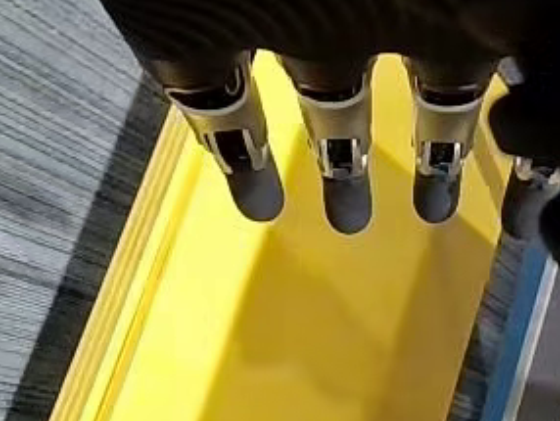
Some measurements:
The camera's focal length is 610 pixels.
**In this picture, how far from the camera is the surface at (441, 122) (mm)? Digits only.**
146

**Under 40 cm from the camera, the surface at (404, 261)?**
nope

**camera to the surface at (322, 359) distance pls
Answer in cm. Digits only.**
46.0

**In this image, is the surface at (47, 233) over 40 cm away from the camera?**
yep

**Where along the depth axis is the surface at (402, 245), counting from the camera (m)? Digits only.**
0.528

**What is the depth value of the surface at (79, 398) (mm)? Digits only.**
364

